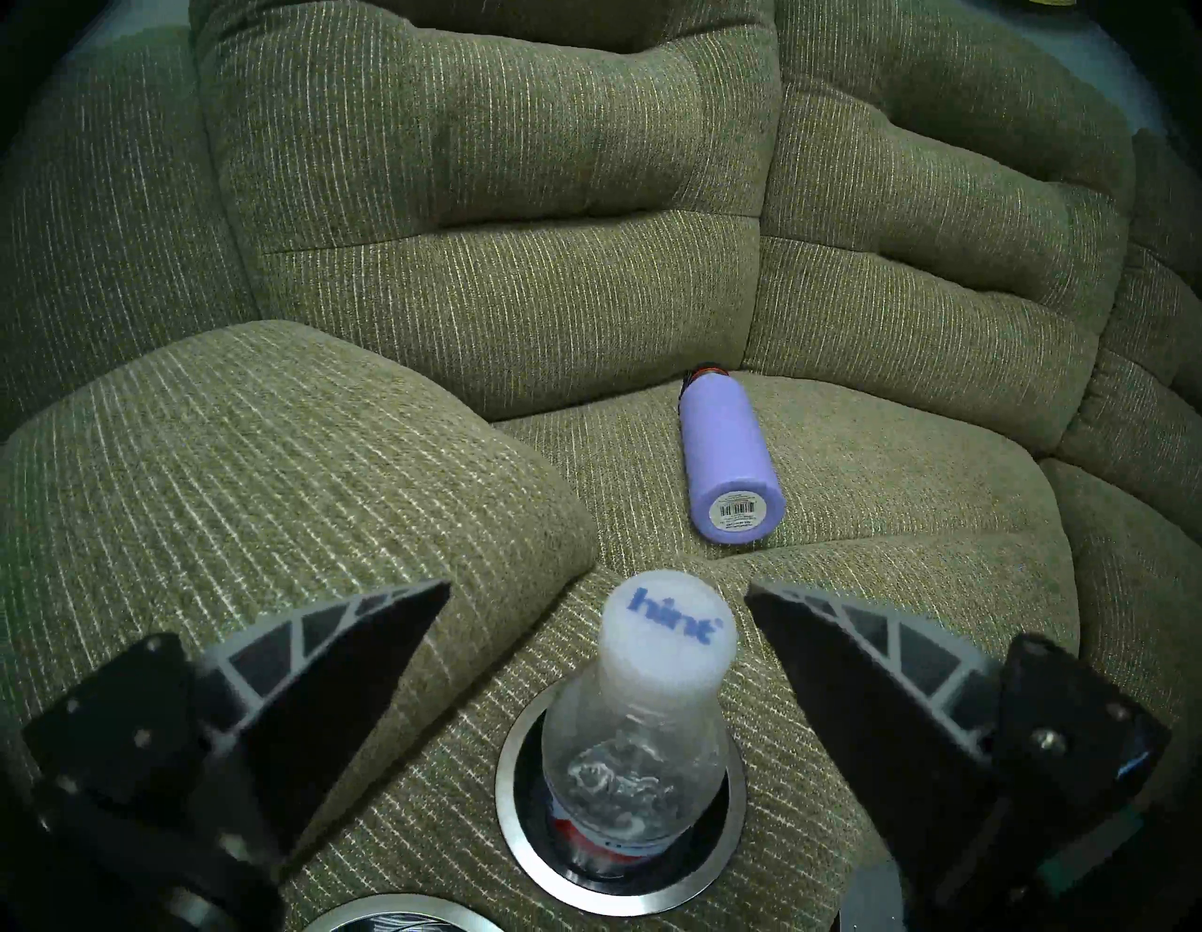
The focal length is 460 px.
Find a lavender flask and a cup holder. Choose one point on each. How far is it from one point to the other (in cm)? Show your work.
Lavender flask: pixel (725, 469), depth ≈ 35.0 cm
Cup holder: pixel (520, 839), depth ≈ 16.4 cm
Offset across the image ≈ 19.5 cm
Depth offset = 35.0 - 16.4 = 18.6 cm
Total distance = √(offset across the image² + depth offset²) = √(19.5² + 18.6²) = 26.9 cm
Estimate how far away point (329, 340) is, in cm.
31.1
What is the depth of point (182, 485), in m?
0.171
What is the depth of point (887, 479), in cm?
46.4
